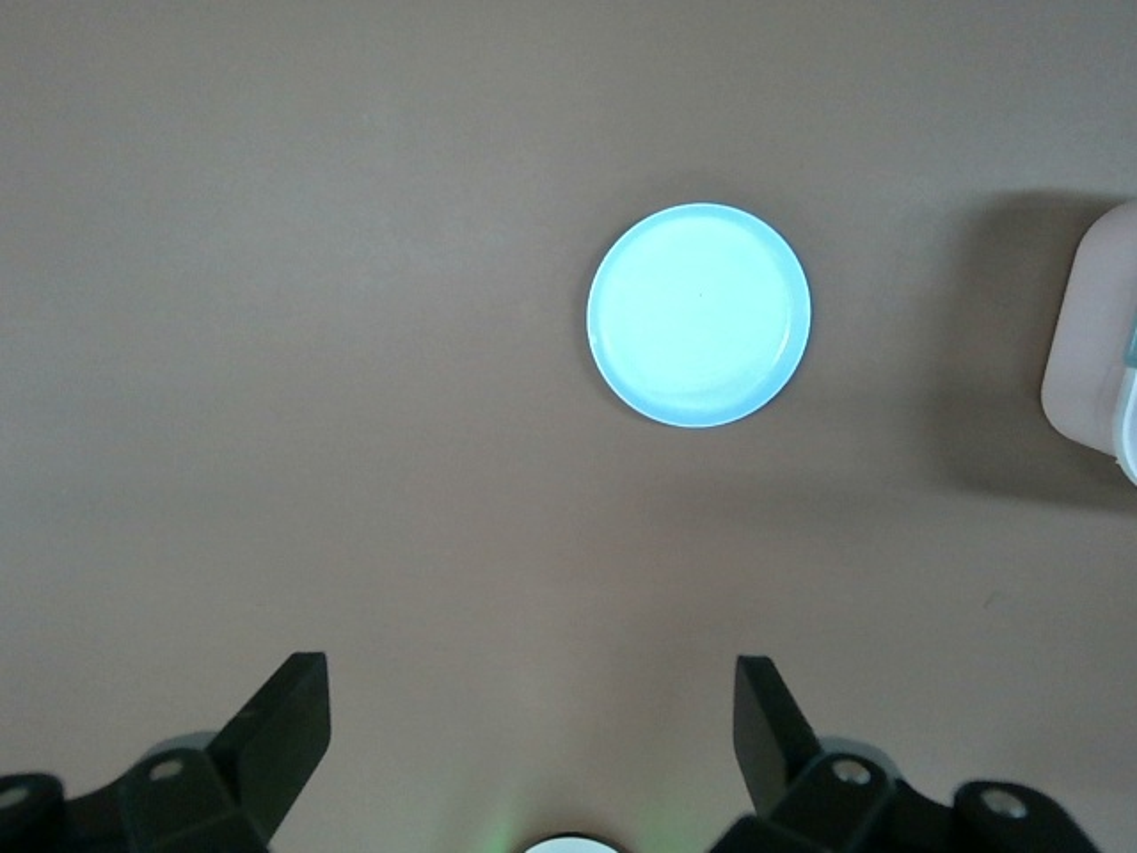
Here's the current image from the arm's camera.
teleop here, will the blue plate @ <700, 292> fit between the pads at 4 inches open? Answer yes or no. Answer: No.
Compute the depth of the blue plate @ <700, 292> in camera coordinates. Give it in inches. Answer: 23.1
